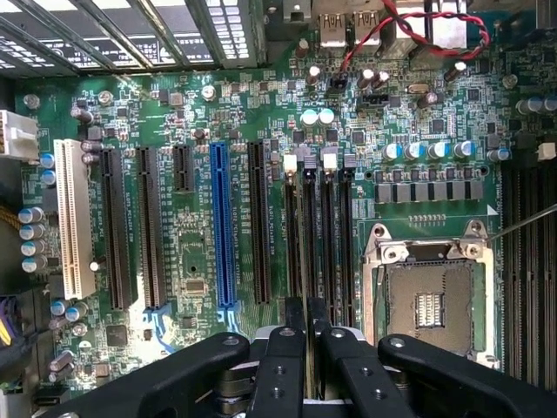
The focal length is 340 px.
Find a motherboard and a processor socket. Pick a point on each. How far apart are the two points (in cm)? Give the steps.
Motherboard: at (195, 287), depth ≈ 19.9 cm
Processor socket: at (431, 300), depth ≈ 19.8 cm
Difference in the image plane ≈ 13.7 cm
Depth difference = 19.9 - 19.8 = 0.1 cm
Distance = √(difference in the image plane² + depth difference²) = √(13.7² + 0.1²) = 13.7 cm
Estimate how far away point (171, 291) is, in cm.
20.0
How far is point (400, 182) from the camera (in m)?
0.196
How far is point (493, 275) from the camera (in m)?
0.198
